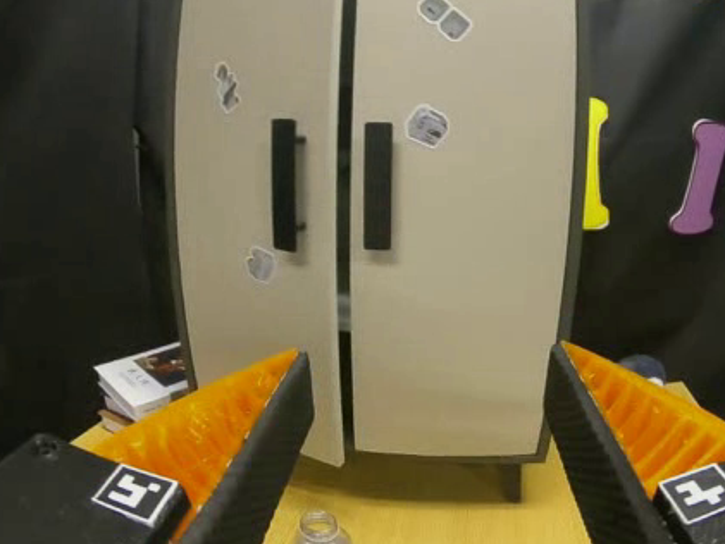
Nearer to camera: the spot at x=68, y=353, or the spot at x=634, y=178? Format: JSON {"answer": "spot at x=634, y=178"}
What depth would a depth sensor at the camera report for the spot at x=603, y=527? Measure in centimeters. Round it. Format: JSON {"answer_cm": 9}
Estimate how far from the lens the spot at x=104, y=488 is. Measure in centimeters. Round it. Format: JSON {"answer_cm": 8}
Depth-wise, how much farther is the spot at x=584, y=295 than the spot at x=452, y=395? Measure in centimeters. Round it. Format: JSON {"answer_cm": 50}
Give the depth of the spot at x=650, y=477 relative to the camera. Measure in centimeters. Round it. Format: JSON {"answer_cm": 8}
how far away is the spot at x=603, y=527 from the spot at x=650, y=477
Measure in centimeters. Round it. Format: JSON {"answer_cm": 2}
